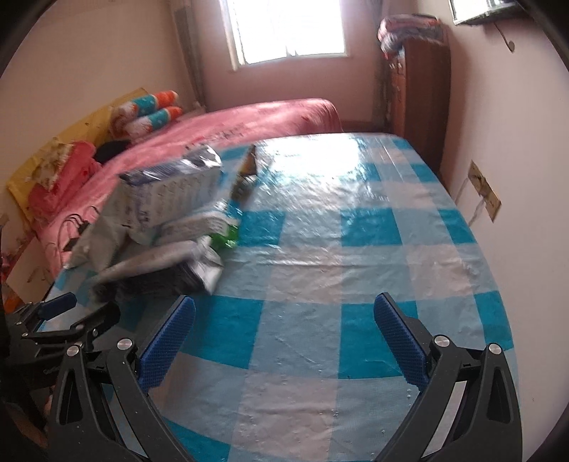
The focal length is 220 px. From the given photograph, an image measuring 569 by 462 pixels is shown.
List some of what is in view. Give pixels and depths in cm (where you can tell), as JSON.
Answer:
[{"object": "small dark wrapper", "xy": [245, 174], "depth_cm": 29.9}, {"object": "socket", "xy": [483, 188]}]

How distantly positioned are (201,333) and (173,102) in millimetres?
2428

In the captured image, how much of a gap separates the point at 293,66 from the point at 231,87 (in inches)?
33.68

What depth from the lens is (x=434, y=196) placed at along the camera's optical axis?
206 millimetres

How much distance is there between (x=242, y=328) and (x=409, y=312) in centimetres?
11.5

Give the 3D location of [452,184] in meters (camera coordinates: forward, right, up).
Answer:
(0.967, 0.952, 0.293)

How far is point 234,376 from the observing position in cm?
11.3

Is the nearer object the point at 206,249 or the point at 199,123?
the point at 206,249

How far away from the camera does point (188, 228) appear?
0.623 ft

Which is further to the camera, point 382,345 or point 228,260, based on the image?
point 228,260

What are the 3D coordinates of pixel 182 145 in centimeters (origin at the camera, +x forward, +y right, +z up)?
(91.8, -50.9, 43.5)

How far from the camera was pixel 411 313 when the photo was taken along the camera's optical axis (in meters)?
0.123

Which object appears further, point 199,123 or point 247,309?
point 199,123

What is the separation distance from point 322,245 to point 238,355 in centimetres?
10.9

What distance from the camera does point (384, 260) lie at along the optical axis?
0.160 m

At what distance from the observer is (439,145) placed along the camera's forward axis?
1095 mm

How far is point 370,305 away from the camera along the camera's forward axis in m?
0.135

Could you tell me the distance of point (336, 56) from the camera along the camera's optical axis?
1.699 m
